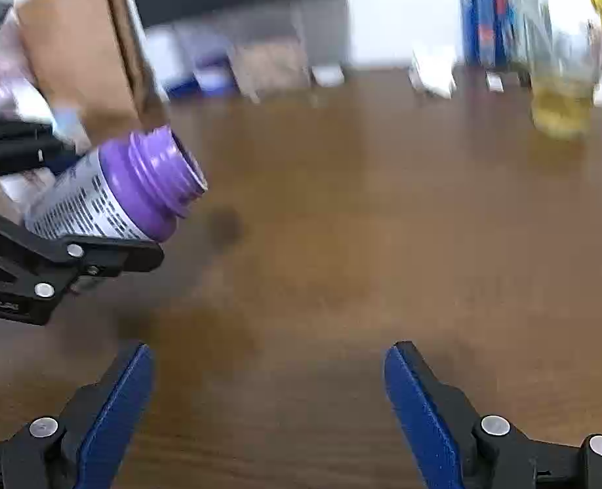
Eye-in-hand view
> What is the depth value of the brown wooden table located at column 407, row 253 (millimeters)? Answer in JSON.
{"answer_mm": 243}
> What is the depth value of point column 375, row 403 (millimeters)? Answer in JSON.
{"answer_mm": 171}
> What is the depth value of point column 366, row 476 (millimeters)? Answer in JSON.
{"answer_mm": 144}
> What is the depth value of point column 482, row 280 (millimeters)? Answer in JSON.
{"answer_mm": 215}
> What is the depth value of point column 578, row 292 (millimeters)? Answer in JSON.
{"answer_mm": 194}
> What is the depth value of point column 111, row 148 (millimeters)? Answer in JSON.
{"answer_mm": 180}
